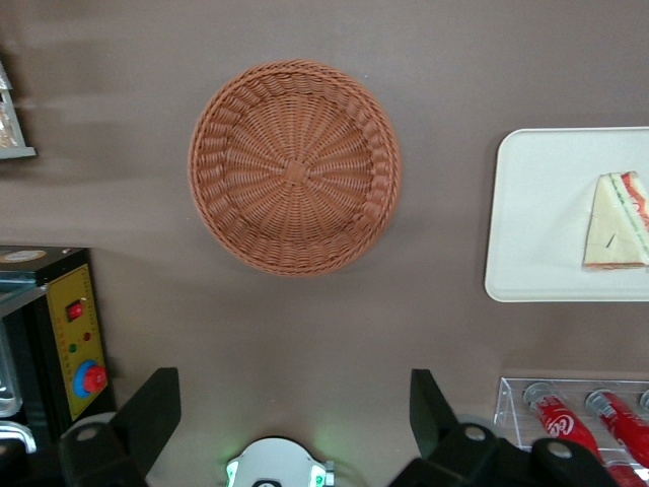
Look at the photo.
measured depth of the surface at column 52, row 40 - 21.9 in.
camera depth of the surface at column 351, row 319 - 25.9 in.
the surface at column 483, row 361 camera distance - 26.4 in.
the surface at column 444, row 350/the surface at column 224, row 99 farther from lens - The surface at column 444, row 350.
distance from the surface at column 224, row 99 to the surface at column 444, row 350 - 20.5 in.
